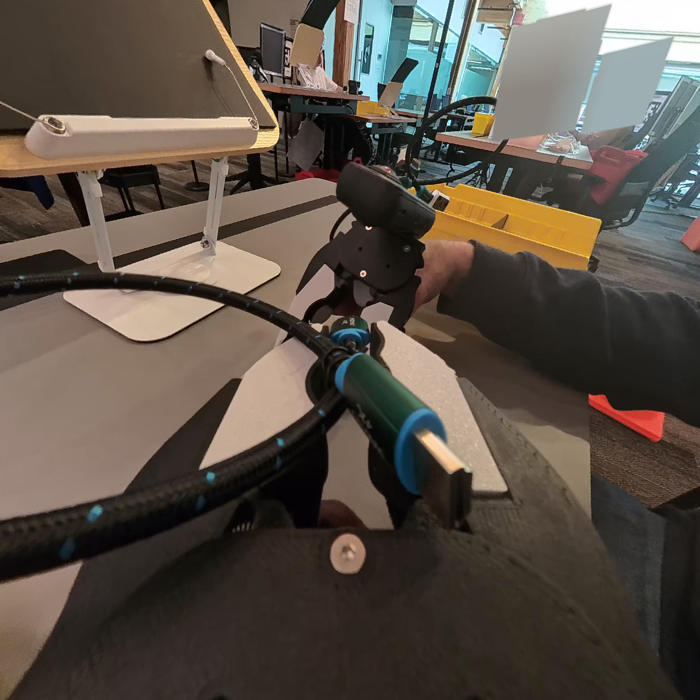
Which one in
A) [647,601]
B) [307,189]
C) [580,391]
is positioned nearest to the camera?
[647,601]

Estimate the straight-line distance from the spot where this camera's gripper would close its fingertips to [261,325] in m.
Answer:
0.23

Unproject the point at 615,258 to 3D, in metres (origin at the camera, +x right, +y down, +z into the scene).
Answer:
(2.500, -0.862, 2.760)

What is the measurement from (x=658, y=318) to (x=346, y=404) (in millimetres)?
336

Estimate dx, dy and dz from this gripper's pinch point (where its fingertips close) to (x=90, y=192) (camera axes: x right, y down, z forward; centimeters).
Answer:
(-23.1, -13.0, 11.8)

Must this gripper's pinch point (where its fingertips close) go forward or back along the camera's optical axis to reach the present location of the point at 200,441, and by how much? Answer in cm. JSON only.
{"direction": "back", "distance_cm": 7.0}

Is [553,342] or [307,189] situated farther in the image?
[307,189]

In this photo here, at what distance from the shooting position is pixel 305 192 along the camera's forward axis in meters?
0.78

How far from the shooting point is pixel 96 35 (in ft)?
0.82

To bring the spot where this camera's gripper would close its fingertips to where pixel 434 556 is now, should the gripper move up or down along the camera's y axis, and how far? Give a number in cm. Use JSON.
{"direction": "down", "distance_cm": 4.5}

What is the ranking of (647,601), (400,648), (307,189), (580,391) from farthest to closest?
(307,189) → (580,391) → (647,601) → (400,648)

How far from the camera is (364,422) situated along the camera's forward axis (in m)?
0.07

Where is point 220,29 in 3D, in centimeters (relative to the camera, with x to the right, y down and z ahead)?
(-15.7, -38.9, 35.6)

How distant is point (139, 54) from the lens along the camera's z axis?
0.27 metres

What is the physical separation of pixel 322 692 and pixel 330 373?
0.213 ft

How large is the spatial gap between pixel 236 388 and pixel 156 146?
0.29 m

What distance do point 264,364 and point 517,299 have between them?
27.5 cm

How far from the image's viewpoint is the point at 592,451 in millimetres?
1105

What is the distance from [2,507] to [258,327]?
231 mm

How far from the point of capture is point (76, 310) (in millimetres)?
331

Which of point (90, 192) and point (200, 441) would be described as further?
point (90, 192)

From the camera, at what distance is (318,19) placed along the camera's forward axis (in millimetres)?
2062

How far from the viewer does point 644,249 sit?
10.003 feet

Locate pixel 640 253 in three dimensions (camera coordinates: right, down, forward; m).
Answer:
(2.910, -0.968, 2.947)

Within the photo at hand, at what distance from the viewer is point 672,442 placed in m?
1.18

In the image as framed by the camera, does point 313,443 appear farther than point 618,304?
No

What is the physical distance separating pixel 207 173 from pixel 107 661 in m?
4.24
